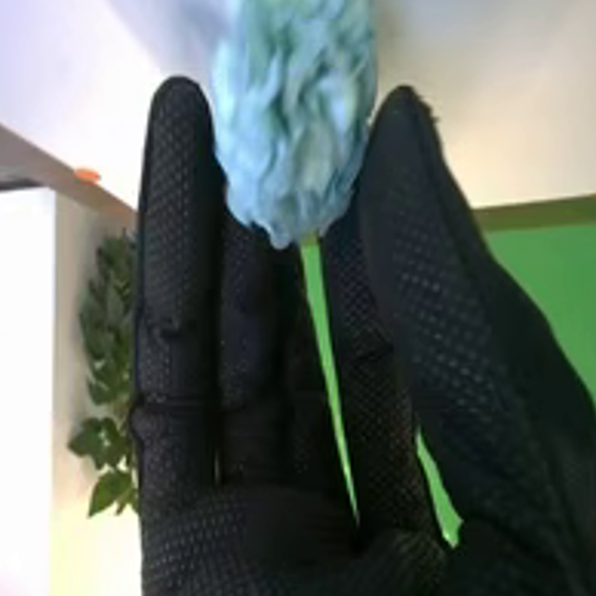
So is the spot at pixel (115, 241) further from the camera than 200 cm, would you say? yes
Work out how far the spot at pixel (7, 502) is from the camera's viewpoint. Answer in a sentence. The estimated depth of the spot at pixel (7, 502) from the camera is 248 cm.
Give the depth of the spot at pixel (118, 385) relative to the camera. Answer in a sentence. The camera is separated from the spot at pixel (118, 385) by 279 cm.
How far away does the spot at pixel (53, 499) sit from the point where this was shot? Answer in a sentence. The spot at pixel (53, 499) sits 252 cm from the camera.
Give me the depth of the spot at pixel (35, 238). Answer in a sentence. Measured from the camera, the spot at pixel (35, 238) is 261 cm away.
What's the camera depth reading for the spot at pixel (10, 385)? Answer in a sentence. The spot at pixel (10, 385) is at a depth of 253 cm.
